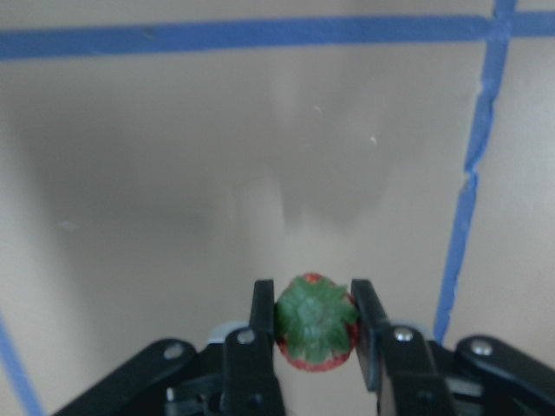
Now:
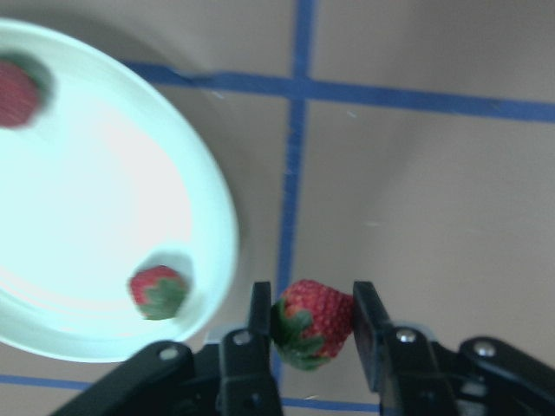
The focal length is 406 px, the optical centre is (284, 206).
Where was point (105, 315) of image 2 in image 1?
out of view
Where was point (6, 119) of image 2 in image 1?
out of view
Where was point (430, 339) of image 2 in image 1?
on the gripper
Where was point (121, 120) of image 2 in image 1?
out of view
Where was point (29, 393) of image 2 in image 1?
out of view
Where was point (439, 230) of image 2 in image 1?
[154, 218]
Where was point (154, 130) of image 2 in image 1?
out of view
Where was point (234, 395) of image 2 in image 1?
on the gripper
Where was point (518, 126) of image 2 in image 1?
[191, 61]
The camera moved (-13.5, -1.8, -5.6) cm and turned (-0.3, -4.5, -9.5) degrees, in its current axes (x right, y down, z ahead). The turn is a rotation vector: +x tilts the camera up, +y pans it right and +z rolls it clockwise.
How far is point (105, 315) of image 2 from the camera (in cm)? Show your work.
In image 1: out of view, so can't triangulate
Depth by eye ≈ 26.3 cm
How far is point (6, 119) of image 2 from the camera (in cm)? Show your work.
In image 1: out of view, so can't triangulate
Depth by eye ≈ 18.4 cm
